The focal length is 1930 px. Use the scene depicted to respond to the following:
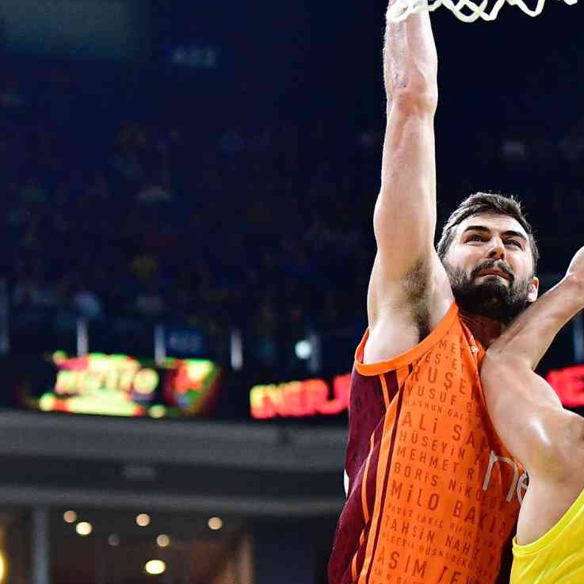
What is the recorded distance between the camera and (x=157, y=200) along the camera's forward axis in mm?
28462

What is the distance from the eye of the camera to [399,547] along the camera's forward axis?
4.73 meters

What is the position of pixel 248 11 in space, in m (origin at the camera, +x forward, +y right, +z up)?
(32.32, -0.72, 4.66)

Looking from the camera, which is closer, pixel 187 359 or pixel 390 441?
pixel 390 441

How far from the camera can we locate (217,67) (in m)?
32.2

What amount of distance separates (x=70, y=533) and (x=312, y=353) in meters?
5.18

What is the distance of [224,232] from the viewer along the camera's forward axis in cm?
2835

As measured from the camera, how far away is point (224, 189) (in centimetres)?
2931

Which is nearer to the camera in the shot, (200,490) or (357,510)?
(357,510)

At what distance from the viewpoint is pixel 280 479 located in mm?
26200

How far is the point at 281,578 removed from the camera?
89.2 feet

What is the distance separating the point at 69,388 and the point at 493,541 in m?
19.1

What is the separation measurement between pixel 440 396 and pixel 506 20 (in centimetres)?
2599

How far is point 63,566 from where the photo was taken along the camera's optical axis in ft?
91.0

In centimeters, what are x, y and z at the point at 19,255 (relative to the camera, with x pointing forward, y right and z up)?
(2626, -367, 49)

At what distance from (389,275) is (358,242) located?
23.1 meters

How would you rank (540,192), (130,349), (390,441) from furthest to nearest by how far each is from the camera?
(540,192) → (130,349) → (390,441)

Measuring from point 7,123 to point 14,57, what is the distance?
245 cm

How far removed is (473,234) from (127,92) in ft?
87.6

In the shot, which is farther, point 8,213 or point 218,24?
point 218,24

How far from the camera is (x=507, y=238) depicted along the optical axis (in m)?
5.08

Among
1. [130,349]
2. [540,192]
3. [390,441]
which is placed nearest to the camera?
[390,441]

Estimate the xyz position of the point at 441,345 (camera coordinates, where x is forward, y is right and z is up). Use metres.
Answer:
(4.78, 0.37, -0.13)
